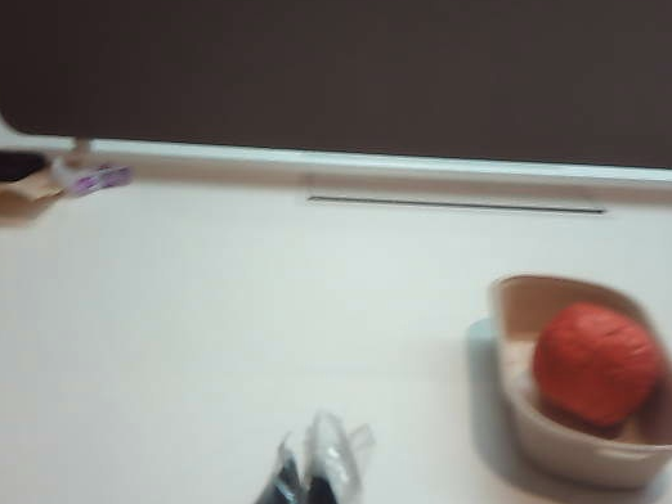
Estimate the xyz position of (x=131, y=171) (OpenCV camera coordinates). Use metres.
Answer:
(-0.269, -0.106, 0.784)

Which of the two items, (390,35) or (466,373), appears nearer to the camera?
(466,373)

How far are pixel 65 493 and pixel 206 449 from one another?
76mm

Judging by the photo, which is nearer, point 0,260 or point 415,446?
point 415,446

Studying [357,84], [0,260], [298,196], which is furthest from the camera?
[357,84]

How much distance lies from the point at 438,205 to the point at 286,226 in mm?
204

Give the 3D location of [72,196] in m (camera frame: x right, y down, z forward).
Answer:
(-0.309, -0.066, 0.703)

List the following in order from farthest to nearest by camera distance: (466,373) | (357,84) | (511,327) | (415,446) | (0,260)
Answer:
(357,84), (0,260), (511,327), (466,373), (415,446)

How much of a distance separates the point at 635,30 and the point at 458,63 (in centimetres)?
23.0

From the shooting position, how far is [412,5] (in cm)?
73.4

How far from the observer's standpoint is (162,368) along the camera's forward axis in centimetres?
42.2

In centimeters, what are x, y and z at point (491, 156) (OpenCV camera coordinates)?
(22.6, -14.0, 84.4)

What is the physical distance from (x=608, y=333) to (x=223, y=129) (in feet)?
2.020

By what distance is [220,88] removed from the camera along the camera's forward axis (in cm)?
79.5

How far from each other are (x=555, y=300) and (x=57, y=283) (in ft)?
1.387

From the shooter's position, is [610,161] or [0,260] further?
[610,161]

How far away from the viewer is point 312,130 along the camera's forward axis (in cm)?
82.6

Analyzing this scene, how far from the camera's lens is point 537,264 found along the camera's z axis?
1.960 feet

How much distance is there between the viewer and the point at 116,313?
48.2 centimetres

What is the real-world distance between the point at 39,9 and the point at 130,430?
60.8cm

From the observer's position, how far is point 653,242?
659mm

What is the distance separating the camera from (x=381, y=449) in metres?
0.359

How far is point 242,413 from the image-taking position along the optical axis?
15.09 inches
